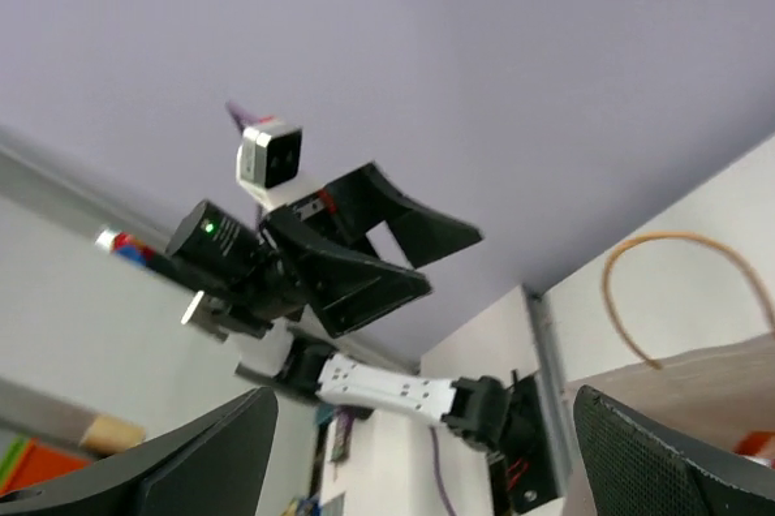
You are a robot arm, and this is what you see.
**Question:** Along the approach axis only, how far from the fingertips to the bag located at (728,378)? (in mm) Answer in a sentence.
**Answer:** For the fingertips to be even with the bag located at (728,378), the arm must advance 113 mm.

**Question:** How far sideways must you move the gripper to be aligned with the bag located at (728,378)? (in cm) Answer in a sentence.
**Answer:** The side-to-side move that centers the gripper on the bag located at (728,378) is 21.0 cm right.

